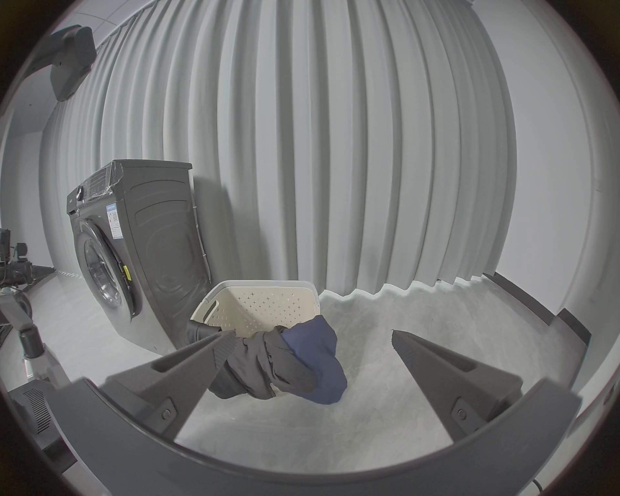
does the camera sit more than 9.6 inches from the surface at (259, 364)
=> yes
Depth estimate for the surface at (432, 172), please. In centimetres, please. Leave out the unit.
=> 77.6
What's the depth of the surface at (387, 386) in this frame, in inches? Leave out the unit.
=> 19.6
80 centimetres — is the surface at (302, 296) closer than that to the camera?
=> yes
